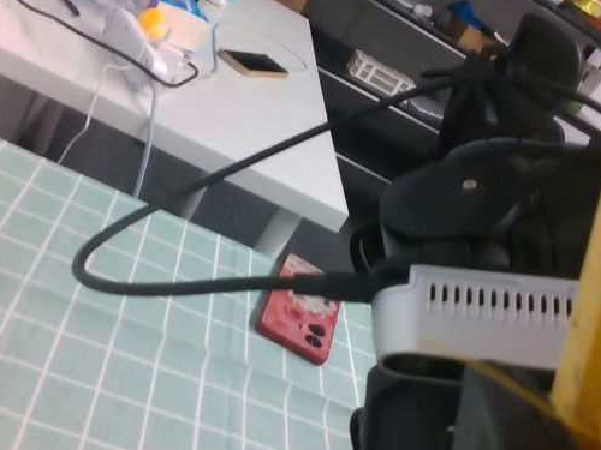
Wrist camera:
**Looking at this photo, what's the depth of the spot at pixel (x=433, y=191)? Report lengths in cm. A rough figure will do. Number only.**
31

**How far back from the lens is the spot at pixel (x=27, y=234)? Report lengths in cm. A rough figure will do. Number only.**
62

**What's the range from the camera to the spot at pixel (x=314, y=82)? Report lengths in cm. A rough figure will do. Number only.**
149

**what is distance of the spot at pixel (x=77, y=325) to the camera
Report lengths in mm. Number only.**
560

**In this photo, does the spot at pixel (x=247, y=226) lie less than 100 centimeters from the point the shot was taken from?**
No

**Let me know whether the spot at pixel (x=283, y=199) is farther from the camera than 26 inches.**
Yes

